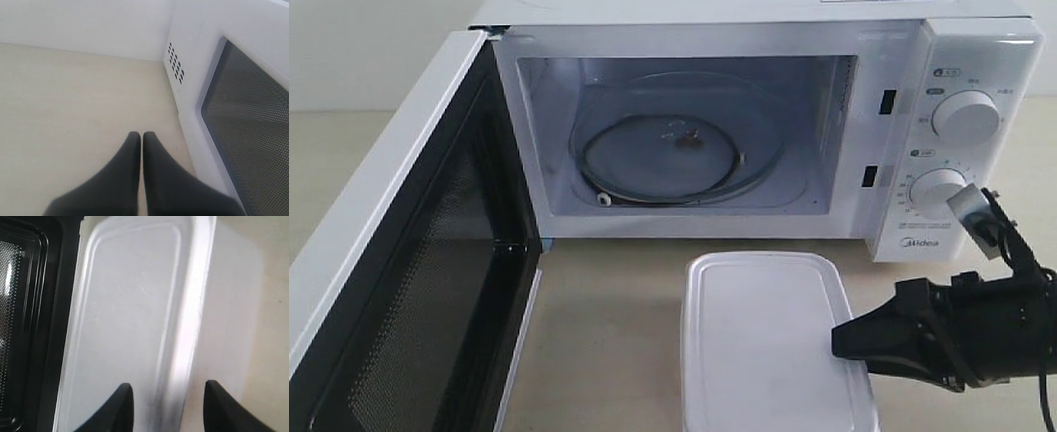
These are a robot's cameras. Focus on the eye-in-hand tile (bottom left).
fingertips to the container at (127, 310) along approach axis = 1.8 inches
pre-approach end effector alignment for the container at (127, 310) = left by 0.9 inches / up by 1.2 inches
